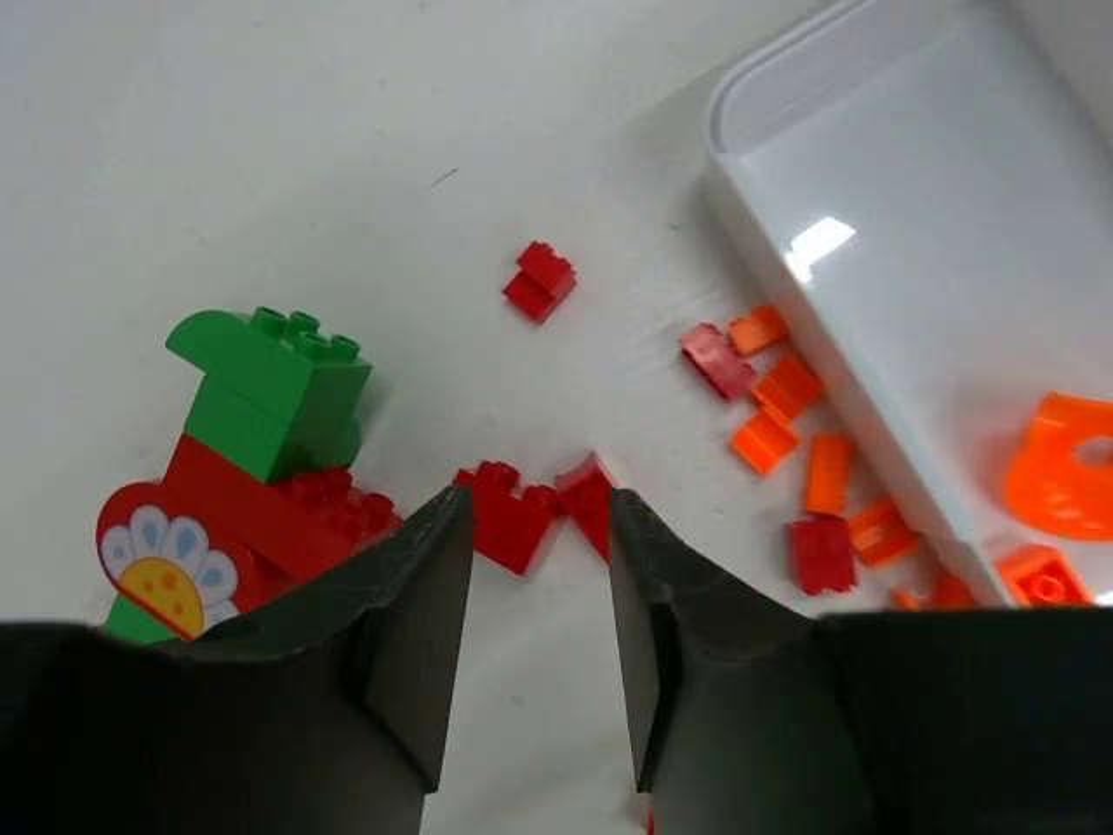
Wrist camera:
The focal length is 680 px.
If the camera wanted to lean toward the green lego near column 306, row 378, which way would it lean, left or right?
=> left
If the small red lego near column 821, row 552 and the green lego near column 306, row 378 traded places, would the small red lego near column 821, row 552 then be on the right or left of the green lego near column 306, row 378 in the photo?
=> left
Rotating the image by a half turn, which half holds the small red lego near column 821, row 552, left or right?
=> left
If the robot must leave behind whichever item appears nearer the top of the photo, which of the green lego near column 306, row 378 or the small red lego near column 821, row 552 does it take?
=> the small red lego
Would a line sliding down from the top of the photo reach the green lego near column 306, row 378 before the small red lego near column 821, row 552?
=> yes
